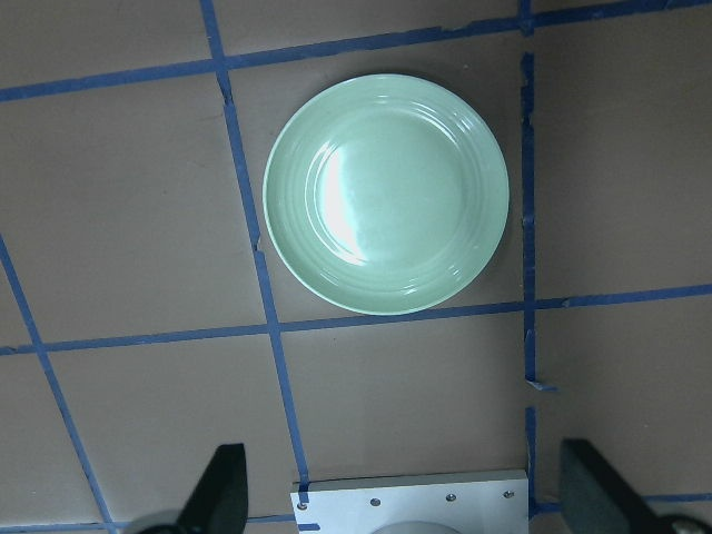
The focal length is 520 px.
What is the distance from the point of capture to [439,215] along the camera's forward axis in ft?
1.407

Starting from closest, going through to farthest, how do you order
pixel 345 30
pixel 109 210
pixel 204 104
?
pixel 345 30 → pixel 204 104 → pixel 109 210

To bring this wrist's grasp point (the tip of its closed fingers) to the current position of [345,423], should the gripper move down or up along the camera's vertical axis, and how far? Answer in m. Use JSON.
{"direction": "down", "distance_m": 0.097}

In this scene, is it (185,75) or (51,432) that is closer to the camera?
(185,75)

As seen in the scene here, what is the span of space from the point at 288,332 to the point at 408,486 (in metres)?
0.206

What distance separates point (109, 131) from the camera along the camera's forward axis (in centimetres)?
42.3

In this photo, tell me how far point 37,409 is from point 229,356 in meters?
0.220

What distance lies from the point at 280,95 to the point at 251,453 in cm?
35.8

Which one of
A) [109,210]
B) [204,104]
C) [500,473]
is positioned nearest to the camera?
[204,104]

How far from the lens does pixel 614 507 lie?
0.114m

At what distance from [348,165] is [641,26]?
0.779 feet

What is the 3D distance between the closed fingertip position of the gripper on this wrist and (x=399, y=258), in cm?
29.3

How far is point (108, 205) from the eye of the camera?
0.447 m

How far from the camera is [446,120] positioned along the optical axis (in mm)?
398

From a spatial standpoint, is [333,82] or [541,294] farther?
[541,294]

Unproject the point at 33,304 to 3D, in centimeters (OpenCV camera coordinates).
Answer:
(-30.7, 3.3, 48.6)

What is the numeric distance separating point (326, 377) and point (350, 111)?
0.817 ft

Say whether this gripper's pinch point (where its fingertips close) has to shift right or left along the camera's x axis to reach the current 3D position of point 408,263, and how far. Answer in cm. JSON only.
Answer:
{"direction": "right", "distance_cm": 3.1}

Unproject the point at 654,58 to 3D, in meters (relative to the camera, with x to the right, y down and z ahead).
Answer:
(0.220, -0.157, 0.382)

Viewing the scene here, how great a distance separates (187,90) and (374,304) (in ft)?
0.762

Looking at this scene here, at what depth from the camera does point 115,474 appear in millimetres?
559

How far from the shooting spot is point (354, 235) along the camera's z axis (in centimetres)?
44.0

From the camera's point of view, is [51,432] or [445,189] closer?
[445,189]

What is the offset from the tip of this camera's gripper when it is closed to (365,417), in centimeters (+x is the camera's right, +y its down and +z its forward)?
(-0.6, 9.1, 35.3)

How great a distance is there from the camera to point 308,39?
390mm

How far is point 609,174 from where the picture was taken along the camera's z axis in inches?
16.31

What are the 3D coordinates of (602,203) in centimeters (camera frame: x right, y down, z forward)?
(20.0, -5.4, 42.3)
